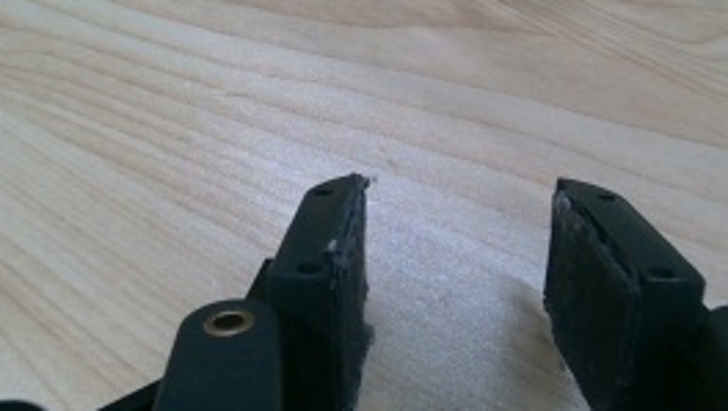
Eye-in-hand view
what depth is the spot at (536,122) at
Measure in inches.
It's 5.3 inches away.
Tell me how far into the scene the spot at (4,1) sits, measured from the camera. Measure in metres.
Estimated at 0.165 metres.
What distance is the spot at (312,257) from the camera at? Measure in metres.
Approximately 0.075 metres.
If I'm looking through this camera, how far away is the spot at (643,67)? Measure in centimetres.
It's 14.1 centimetres away.
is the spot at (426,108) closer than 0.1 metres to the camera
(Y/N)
N.
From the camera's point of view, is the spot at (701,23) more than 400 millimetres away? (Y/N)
N.
